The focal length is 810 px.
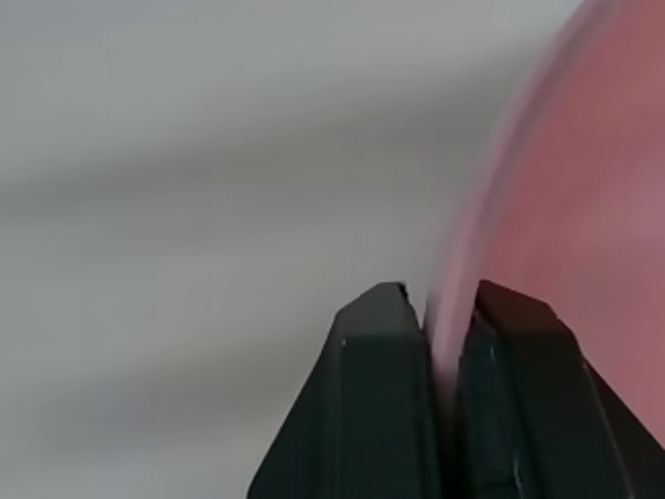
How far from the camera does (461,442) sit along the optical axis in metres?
0.071

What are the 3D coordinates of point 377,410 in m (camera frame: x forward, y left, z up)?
(0.068, -0.004, -0.013)

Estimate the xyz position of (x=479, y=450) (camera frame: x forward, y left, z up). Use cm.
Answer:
(6.7, -1.2, -1.7)

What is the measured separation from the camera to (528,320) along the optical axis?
0.249ft

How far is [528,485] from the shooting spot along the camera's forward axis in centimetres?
6.3

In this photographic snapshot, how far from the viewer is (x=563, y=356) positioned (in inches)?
2.83

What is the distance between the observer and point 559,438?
65mm

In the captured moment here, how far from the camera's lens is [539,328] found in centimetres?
7.5

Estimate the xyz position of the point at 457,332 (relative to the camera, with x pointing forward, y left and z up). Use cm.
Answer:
(7.7, -1.2, -0.8)

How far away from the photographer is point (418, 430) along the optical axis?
67mm

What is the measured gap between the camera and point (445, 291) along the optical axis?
7.9 cm

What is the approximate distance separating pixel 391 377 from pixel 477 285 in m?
0.016

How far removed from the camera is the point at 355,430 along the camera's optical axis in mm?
66
